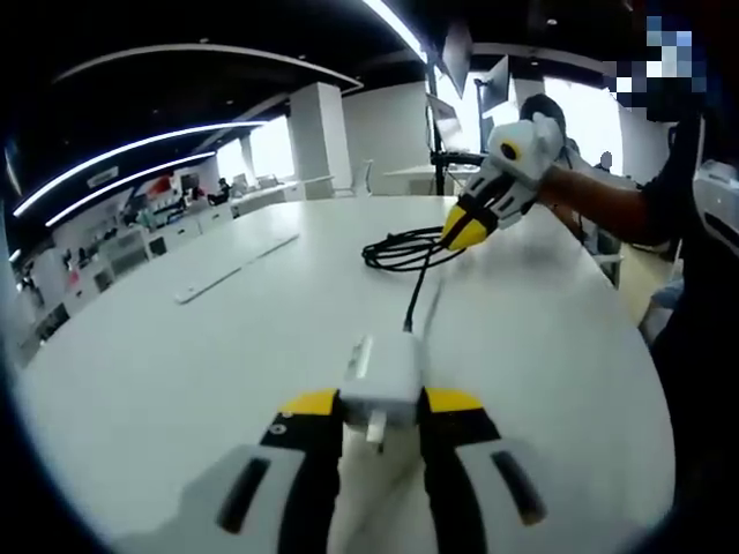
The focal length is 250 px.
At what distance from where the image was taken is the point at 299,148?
3994 millimetres

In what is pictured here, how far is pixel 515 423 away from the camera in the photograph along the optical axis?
112mm

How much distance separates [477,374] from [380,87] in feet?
17.883

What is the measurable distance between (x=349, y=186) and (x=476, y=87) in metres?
3.526

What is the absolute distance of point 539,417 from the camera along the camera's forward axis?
0.359 feet

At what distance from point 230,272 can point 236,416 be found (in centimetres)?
30.9

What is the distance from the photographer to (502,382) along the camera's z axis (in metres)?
0.142

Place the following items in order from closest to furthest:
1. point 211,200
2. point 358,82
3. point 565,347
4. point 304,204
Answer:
point 565,347
point 304,204
point 211,200
point 358,82

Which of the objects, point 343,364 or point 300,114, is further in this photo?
point 300,114

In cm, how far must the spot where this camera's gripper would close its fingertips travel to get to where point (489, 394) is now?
8.4

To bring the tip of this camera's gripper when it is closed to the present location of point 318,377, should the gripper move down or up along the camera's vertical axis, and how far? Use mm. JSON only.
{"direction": "down", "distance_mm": 25}

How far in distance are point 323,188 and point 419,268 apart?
12.158 ft

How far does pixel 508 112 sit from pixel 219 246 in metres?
4.745

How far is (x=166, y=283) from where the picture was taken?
1.264 feet

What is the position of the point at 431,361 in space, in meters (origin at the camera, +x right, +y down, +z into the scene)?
(0.042, 0.063, 0.173)

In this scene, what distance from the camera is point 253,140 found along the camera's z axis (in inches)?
197.52

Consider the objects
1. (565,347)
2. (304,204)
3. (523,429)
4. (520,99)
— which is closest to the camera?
(523,429)

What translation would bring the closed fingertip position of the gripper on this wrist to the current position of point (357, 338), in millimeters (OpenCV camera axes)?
(-13, 2, 81)

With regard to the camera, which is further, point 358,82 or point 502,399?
point 358,82

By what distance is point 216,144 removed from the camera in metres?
5.187

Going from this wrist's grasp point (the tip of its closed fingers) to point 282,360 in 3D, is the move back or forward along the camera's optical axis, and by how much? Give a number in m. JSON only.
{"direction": "forward", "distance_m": 0.064}

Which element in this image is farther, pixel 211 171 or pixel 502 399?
pixel 211 171

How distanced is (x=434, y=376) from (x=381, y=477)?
0.081 meters

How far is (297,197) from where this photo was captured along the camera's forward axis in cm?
297.2

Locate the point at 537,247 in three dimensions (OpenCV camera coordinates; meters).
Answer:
(0.263, -0.049, 0.331)

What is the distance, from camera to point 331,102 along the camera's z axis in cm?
362.8

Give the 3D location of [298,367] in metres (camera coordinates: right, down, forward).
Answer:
(-0.062, 0.072, 0.180)
